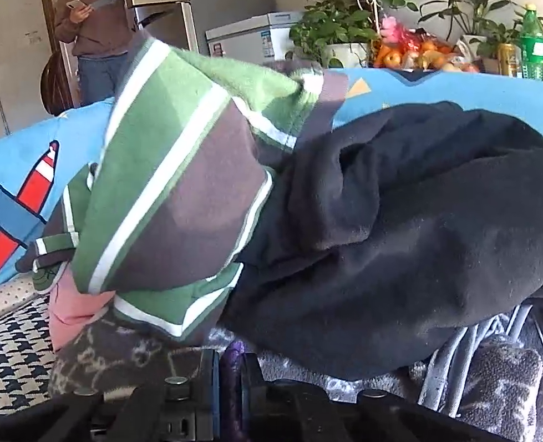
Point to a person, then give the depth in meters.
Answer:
(93, 24), 1.808 meters

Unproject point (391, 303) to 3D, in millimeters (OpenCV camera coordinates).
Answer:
(53, 35, 175)

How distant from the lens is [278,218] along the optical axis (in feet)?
0.659

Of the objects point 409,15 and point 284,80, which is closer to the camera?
point 284,80

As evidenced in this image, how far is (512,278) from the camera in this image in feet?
0.540

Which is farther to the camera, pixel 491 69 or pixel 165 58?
pixel 491 69

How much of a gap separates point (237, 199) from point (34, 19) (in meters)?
4.234

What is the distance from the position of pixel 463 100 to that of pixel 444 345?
0.210 metres

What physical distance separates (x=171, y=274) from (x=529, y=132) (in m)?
0.207

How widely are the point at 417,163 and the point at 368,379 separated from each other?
109 mm

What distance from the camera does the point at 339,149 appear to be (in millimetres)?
182

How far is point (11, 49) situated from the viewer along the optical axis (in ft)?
10.261

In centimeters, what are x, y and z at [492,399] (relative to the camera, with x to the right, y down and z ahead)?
(10.7, 7.9, 16.2)

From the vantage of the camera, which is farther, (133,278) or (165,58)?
(133,278)

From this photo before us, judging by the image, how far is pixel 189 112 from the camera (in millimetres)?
159

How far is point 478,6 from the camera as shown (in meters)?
1.290

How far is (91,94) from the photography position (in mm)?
1963

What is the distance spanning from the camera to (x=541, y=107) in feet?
0.870
